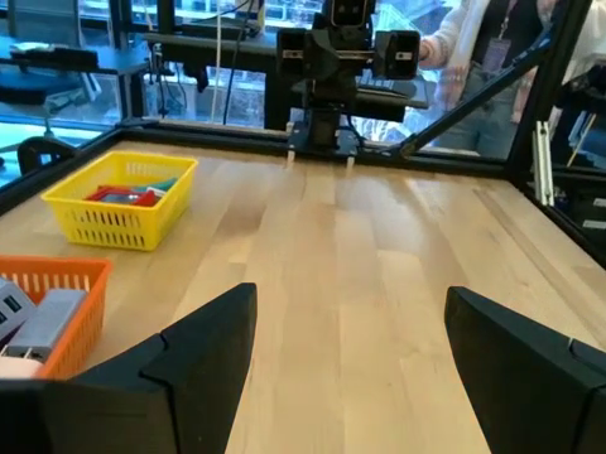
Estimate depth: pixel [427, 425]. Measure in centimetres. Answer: Close to 26.9 centimetres.
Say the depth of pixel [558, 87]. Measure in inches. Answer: The camera is 26.6 inches from pixel [558, 87].
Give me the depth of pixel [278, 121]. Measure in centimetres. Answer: 114.1 centimetres or so.
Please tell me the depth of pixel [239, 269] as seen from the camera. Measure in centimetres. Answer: Maybe 41.6 centimetres.
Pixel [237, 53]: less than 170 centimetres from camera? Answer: yes
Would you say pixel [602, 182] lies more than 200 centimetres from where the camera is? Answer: no
